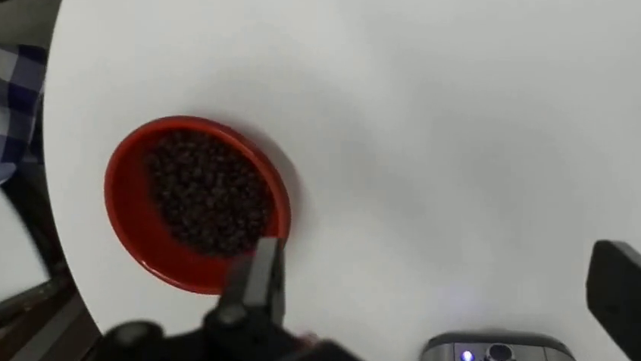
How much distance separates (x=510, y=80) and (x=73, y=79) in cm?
39.1

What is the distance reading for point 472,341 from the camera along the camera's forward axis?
0.523 m

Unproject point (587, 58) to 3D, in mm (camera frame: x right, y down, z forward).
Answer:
(197, -90, 410)

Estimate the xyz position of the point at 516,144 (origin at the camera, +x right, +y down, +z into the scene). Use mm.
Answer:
(159, -29, 449)

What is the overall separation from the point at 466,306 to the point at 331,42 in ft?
0.910

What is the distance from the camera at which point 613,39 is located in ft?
1.315

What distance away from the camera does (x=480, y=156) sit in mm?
460

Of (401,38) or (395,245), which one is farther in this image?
(395,245)

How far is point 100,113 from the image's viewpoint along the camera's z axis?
534mm

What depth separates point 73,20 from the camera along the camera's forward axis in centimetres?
50.3

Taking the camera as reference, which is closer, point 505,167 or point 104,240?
point 505,167

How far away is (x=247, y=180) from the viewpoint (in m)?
0.490

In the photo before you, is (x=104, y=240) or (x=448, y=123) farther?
(x=104, y=240)

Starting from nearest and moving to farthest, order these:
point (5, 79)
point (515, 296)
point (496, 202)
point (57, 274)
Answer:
point (496, 202), point (515, 296), point (5, 79), point (57, 274)

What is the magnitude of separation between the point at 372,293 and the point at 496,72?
0.243 metres

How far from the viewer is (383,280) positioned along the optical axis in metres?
0.537

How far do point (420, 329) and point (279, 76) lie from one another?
0.285 m

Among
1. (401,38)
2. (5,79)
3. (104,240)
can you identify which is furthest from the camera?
(5,79)

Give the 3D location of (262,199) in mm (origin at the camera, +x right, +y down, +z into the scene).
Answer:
(-51, 17, 494)

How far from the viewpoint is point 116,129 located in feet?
1.762

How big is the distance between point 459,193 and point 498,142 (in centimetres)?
5.5

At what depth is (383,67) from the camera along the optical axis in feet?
1.469

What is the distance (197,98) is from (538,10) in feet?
0.947
